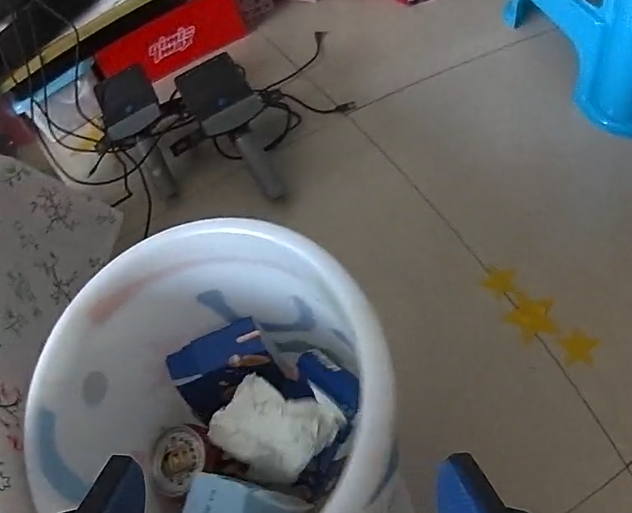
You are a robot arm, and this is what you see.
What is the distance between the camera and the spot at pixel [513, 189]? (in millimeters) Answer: About 619 mm.
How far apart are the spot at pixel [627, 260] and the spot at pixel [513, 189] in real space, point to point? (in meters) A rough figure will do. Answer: approx 0.17 m
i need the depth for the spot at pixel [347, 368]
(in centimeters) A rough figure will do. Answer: I'd estimate 31 cm.
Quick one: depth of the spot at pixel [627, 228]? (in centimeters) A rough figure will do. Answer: Its depth is about 55 cm.
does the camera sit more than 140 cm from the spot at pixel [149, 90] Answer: no
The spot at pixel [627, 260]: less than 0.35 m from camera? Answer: no
